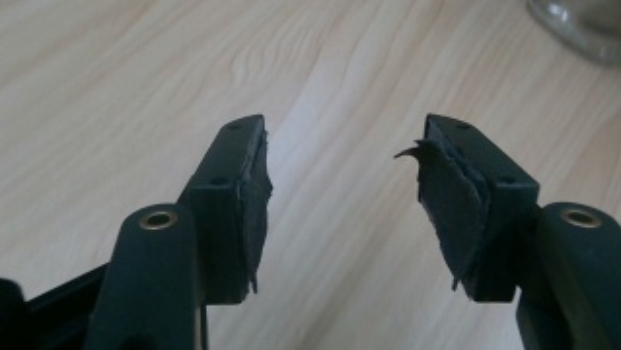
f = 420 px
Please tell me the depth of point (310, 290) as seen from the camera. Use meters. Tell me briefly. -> Relative to the camera, point (310, 290) sits at a depth of 0.151 m.
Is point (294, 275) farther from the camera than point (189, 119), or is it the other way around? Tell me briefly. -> Of point (294, 275) and point (189, 119), the one sitting further away is point (189, 119).
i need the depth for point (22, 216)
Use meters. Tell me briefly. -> Along the camera's viewing axis, point (22, 216) is 0.165 m out.
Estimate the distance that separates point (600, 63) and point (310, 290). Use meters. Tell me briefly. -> Between point (600, 63) and point (310, 290), the distance is 0.191 m.
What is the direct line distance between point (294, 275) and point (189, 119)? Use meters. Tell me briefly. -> distance from point (294, 275) to point (189, 119) is roughly 0.087 m
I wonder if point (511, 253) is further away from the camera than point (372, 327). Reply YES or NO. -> NO
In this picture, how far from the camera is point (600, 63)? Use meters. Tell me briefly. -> Point (600, 63) is at a depth of 0.214 m.
